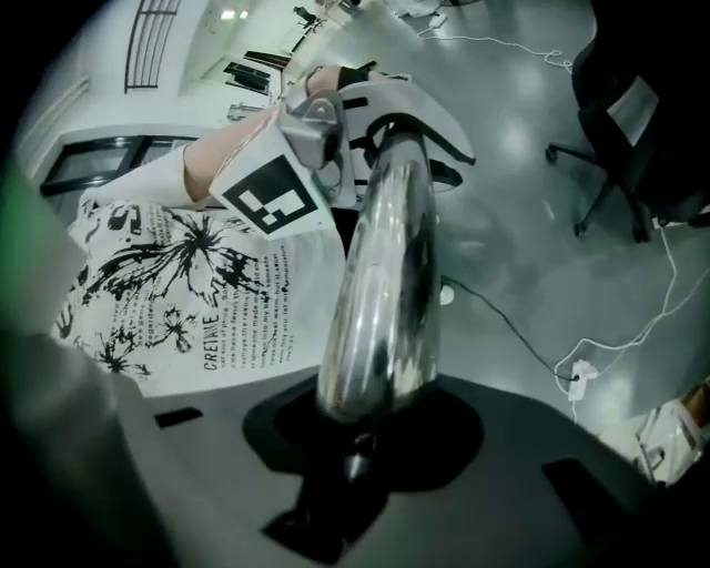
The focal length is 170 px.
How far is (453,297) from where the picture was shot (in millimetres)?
915

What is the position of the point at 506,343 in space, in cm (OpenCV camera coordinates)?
(79.0, 33.2, 71.8)

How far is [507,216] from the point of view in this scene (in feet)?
2.207

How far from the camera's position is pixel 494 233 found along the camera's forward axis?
735mm

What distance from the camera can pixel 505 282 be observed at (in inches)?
28.36

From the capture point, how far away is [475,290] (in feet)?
2.730

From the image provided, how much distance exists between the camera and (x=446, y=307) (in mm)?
978

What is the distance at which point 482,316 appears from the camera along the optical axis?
810 millimetres

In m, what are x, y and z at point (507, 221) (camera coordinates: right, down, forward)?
(0.754, -0.318, 0.677)

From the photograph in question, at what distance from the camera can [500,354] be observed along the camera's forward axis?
2.425 feet

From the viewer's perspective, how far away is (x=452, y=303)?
954mm
